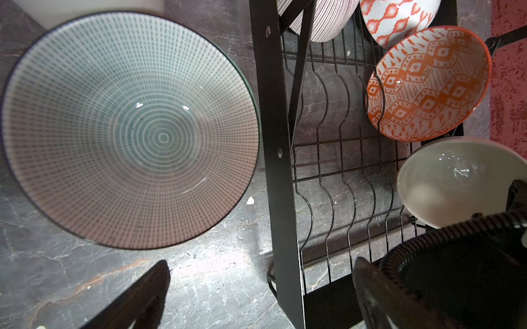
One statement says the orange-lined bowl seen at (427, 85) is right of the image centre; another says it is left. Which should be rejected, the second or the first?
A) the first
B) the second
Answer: B) the second
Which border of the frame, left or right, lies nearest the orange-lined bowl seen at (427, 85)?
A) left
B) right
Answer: B) right
